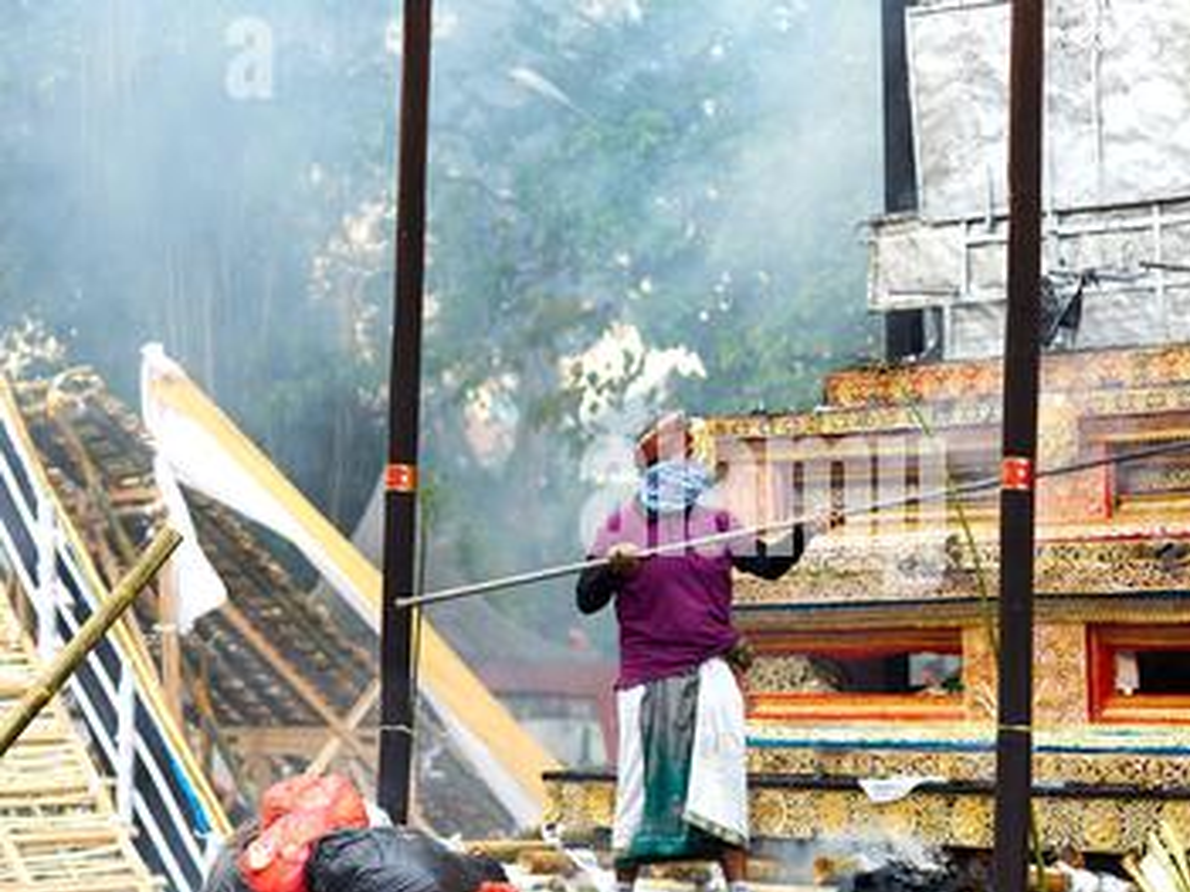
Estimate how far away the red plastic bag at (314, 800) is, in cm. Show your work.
Edges: (259, 808), (366, 804)
Real size ≈ 39.2 cm
Size in pixels = √((366 - 259)² + (808 - 804)²) = 107 px
Focal length ≈ 2760 px
Distance from the camera = focal length × real size / size in pixels = 2760 × 39.2 / 107 = 1011.1 cm
